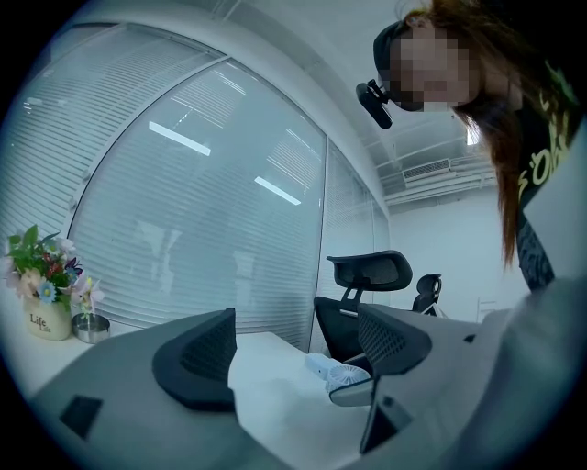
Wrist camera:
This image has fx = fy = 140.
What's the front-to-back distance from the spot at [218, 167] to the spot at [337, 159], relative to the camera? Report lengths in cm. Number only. 74.9
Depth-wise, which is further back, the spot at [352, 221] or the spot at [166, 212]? spot at [352, 221]
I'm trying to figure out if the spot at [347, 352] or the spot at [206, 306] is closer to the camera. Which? spot at [206, 306]
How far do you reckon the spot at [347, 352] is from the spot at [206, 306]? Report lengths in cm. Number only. 61.4
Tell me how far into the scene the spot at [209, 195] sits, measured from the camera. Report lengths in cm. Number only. 45.8
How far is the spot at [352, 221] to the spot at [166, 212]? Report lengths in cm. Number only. 129.7
